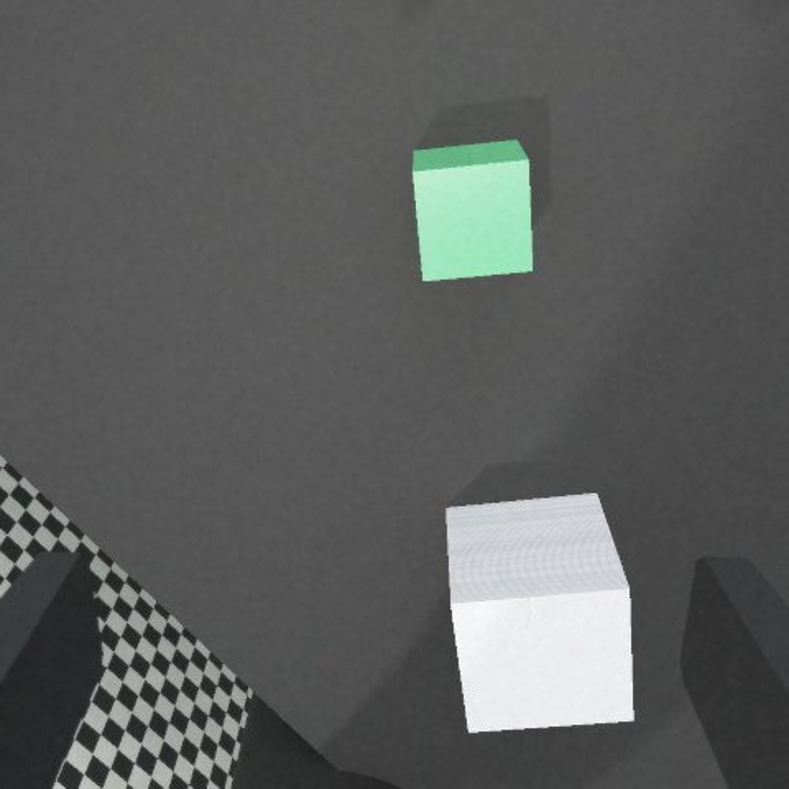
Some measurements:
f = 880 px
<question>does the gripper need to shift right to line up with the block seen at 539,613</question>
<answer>Yes</answer>
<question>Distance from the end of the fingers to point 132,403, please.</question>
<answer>17.6 centimeters</answer>
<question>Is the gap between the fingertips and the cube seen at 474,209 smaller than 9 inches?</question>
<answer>Yes</answer>
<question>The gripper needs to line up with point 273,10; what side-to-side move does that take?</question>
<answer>Left 2.9 centimeters</answer>
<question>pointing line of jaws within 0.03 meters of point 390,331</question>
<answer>Yes</answer>
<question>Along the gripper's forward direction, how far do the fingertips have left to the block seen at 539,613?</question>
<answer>10.6 centimeters</answer>
